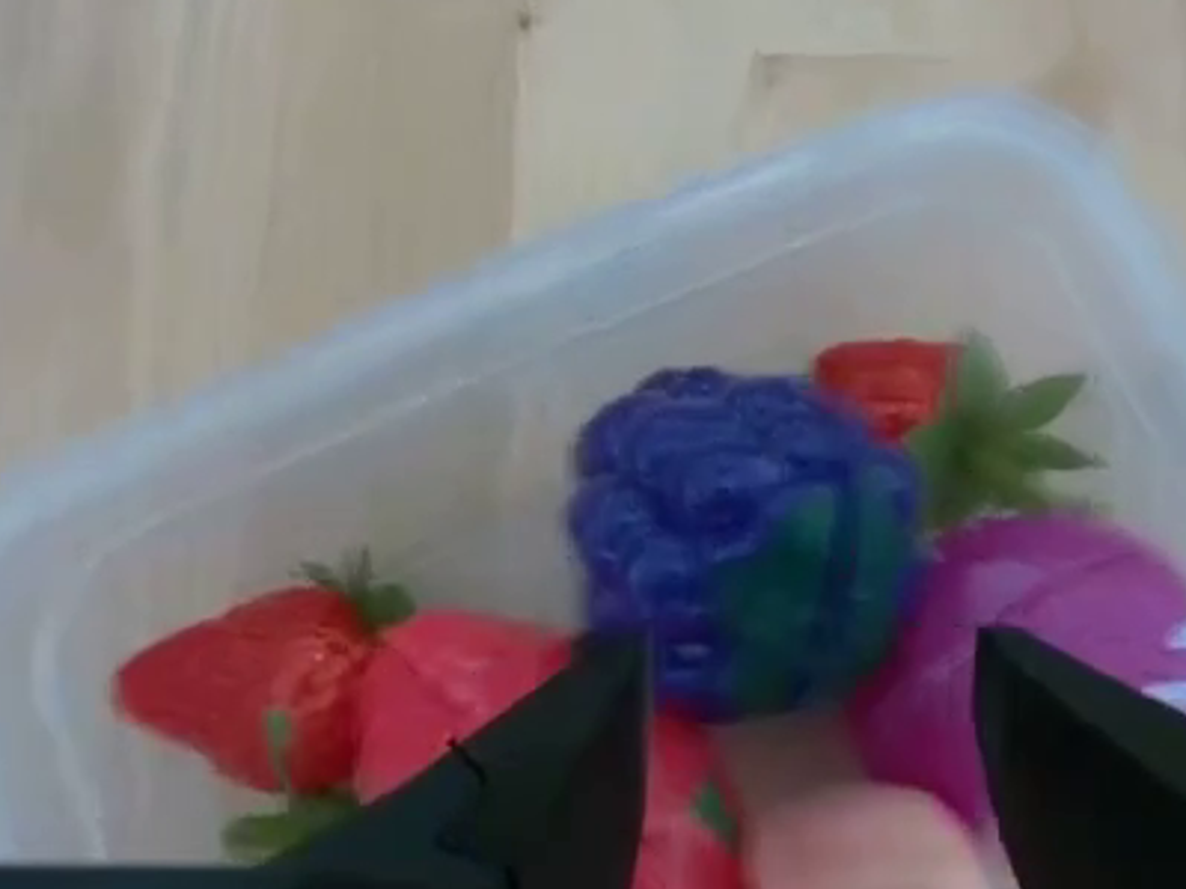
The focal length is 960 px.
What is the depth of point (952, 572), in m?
0.14
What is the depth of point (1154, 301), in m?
0.19
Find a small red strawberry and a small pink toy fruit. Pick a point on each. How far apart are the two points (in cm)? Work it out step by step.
Small red strawberry: pixel (254, 673), depth ≈ 14.0 cm
Small pink toy fruit: pixel (869, 884), depth ≈ 12.2 cm
Gap in the image plane ≈ 9.0 cm
Depth gap = 14.0 − 12.2 = 1.8 cm
Total distance = √(gap in the image plane² + depth gap²) = √(9.0² + 1.8²) = 9.2 cm
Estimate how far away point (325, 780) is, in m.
0.14
